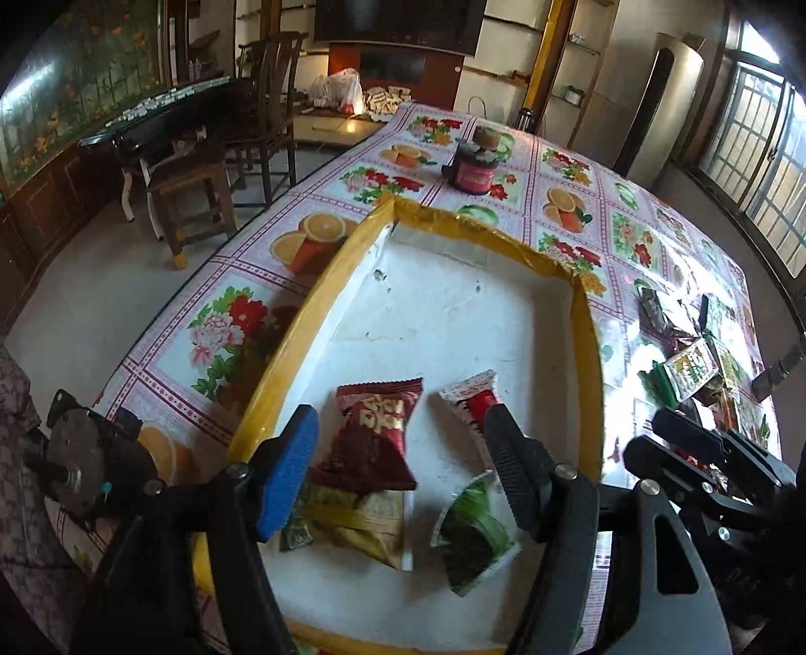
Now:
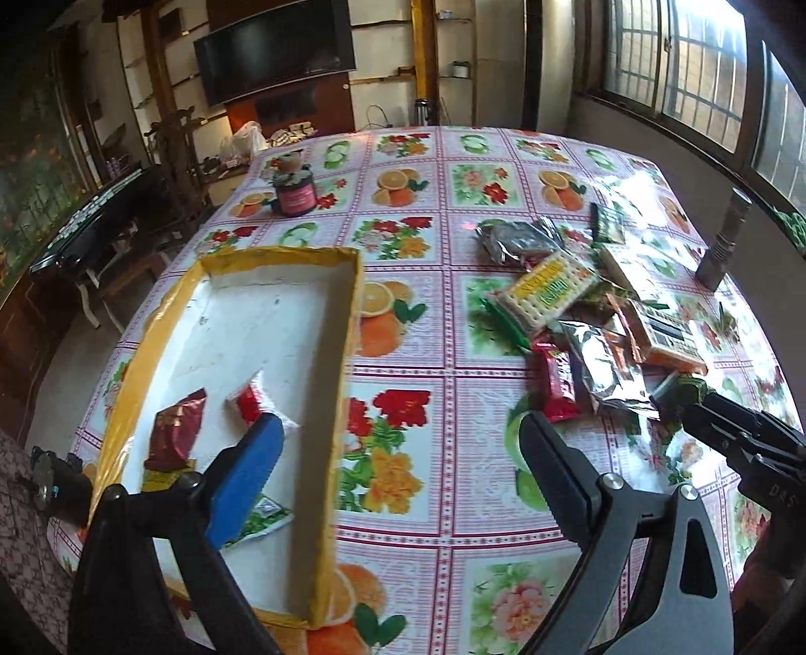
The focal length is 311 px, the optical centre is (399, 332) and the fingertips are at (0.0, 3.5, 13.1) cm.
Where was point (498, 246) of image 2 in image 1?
[662, 316]
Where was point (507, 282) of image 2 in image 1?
[660, 349]
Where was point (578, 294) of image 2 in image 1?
[707, 380]
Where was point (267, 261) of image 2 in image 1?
[476, 239]
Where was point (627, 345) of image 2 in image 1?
[724, 430]
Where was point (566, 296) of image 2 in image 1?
[702, 379]
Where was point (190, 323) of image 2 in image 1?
[362, 273]
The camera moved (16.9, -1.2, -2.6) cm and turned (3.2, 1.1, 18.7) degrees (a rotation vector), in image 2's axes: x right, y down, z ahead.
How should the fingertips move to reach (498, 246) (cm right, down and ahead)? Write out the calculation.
Match in image 1: (662, 316)
Lens distortion: too large to triangulate
Estimated depth ~ 28.8 cm
Right of the camera ~ 9.8 cm
Down from the camera ~ -8.5 cm
From the fingertips = (right, down, depth) - fingertips = (9.8, -8.5, 28.8) - (0.0, 3.5, 13.1) = (9.8, -12.0, 15.7) cm
Between the fingers? no
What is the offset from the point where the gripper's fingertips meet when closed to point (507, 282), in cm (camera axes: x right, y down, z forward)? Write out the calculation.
Match in image 1: (660, 349)
Lens distortion: too large to triangulate
Estimated depth ~ 28.5 cm
Right of the camera ~ 10.3 cm
Down from the camera ~ -4.8 cm
From the fingertips = (right, down, depth) - fingertips = (10.3, -4.8, 28.5) - (0.0, 3.5, 13.1) = (10.3, -8.3, 15.4) cm
Between the fingers? no
